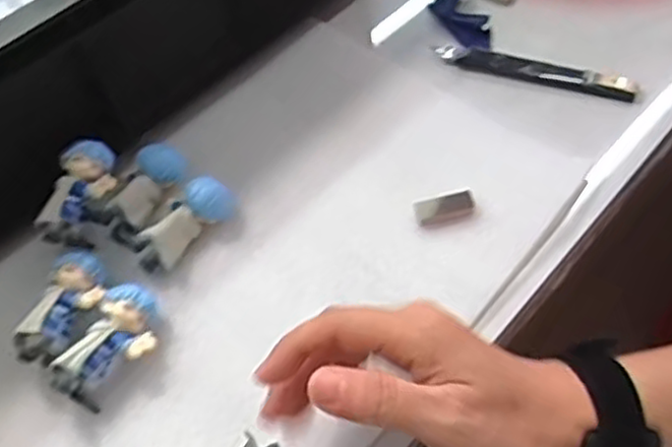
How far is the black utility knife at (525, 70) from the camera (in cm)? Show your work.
Edges: (436, 51), (639, 93)
True span across the view ≈ 14.1 cm
Span in the image = √((639 - 436)² + (93 - 51)²) = 207 px
Focal length ≈ 730 px
Depth = focal length × true span / span in the image = 730 × 14.1 / 207 = 49.7 cm
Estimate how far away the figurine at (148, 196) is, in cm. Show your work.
Edges: (173, 147), (120, 244)
True span across the view ≈ 6.5 cm
Span in the image = √((173 - 120)² + (244 - 147)²) = 111 px
Depth = focal length × true span / span in the image = 730 × 6.5 / 111 = 42.7 cm
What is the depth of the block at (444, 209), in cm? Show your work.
Edges: (415, 219), (475, 201)
True span across the view ≈ 3.7 cm
Span in the image = √((475 - 415)² + (219 - 201)²) = 63 px
Depth = focal length × true span / span in the image = 730 × 3.7 / 63 = 42.9 cm
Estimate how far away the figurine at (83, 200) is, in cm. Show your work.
Edges: (104, 142), (63, 245)
True span across the view ≈ 6.4 cm
Span in the image = √((104 - 63)² + (245 - 142)²) = 111 px
Depth = focal length × true span / span in the image = 730 × 6.4 / 111 = 42.1 cm
